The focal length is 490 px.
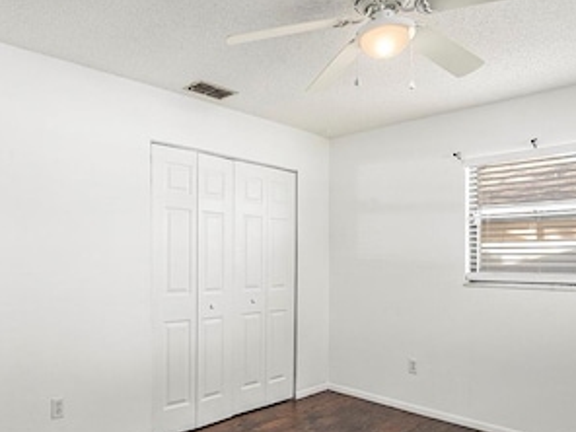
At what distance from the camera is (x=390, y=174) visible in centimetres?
446

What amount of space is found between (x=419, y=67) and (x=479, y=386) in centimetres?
234

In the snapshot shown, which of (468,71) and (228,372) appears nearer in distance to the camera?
(468,71)

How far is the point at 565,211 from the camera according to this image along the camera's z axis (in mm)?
3656

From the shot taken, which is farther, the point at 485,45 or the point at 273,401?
the point at 273,401

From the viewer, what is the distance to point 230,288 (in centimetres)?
382

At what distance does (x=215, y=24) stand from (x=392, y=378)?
3184mm

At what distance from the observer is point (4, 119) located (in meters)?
2.53

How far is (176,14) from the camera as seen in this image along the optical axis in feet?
7.79

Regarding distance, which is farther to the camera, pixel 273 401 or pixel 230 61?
pixel 273 401

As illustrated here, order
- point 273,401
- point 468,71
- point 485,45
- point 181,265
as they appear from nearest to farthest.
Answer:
point 468,71, point 485,45, point 181,265, point 273,401

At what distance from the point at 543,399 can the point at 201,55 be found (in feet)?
10.5

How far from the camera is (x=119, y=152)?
3.08 m

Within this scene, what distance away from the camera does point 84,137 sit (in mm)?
2891

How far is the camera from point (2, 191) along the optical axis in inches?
97.7

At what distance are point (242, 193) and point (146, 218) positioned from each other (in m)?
0.98

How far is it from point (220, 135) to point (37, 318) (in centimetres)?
193

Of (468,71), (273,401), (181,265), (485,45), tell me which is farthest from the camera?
(273,401)

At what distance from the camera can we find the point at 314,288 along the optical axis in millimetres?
4608

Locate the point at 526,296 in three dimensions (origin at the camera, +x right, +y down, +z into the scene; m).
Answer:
(1.62, 0.59, 3.69)

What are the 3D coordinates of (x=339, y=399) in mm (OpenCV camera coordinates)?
(428, 1663, 4354)

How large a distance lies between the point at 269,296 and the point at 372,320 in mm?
970

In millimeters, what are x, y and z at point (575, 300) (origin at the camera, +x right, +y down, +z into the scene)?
(1835, 586, 3510)
